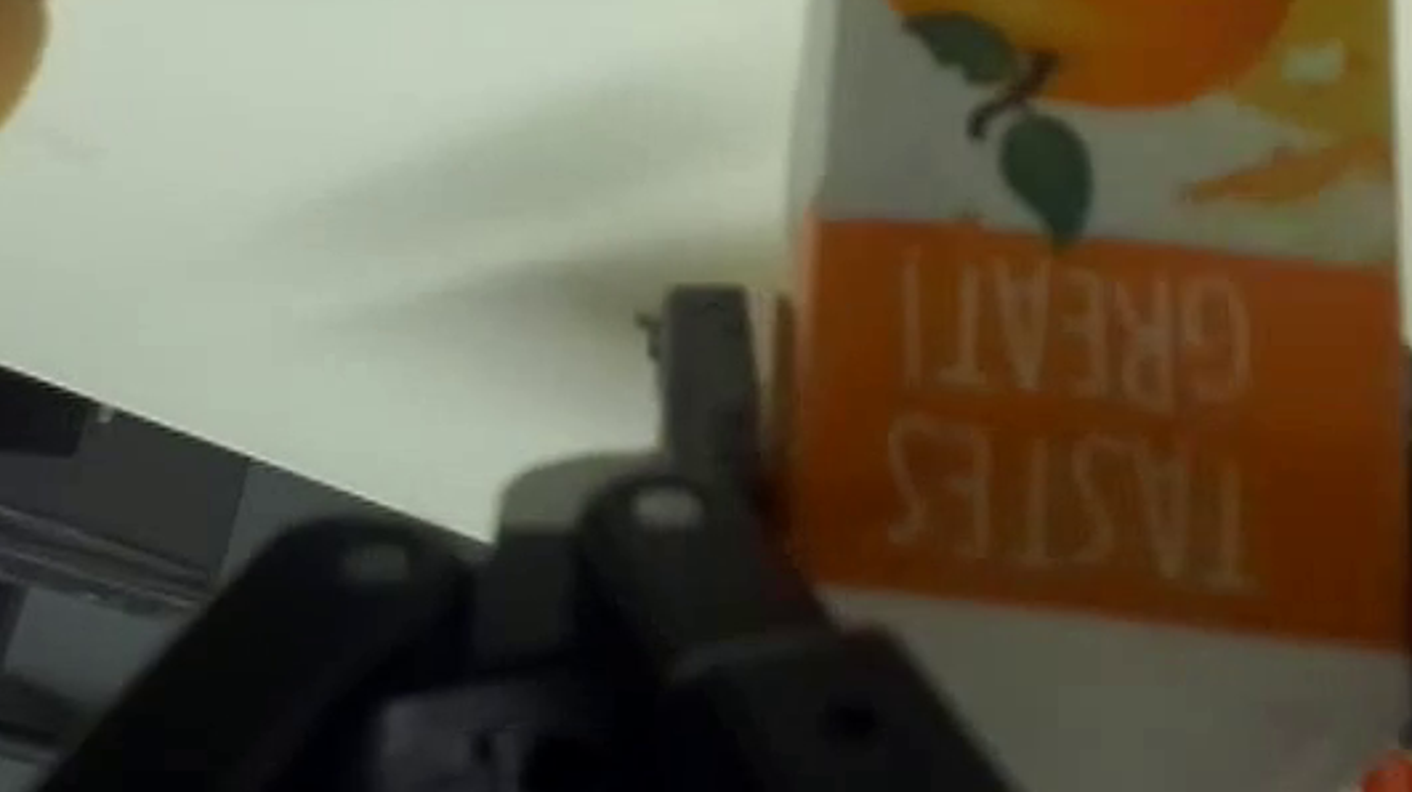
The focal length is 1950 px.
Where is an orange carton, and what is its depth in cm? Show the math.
Location: (1099, 283)
Endpoints: (801, 233), (1394, 233)
Apparent span = 1394 - 801 = 593 px
Actual span: about 4.3 cm
Distance from the camera = focal length * actual span / apparent span = 1950 * 4.3 / 593 = 14.1 cm
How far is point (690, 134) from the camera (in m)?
0.28
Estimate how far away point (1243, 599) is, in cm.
13.4
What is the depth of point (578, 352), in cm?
40.8
